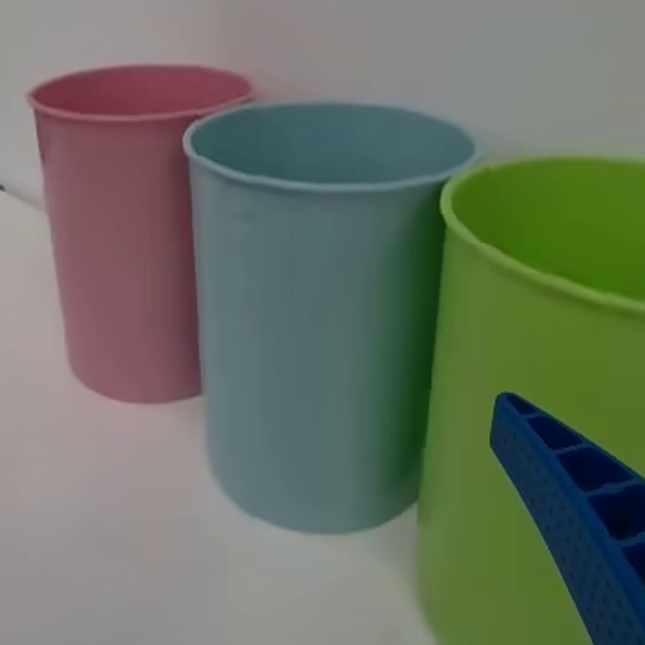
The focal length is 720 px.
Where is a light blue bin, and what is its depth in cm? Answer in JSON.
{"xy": [318, 264], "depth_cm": 35.1}
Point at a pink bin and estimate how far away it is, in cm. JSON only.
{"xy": [116, 167], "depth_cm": 45.6}
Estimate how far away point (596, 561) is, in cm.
9.9
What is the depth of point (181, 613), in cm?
37.5
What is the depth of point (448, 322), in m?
0.31
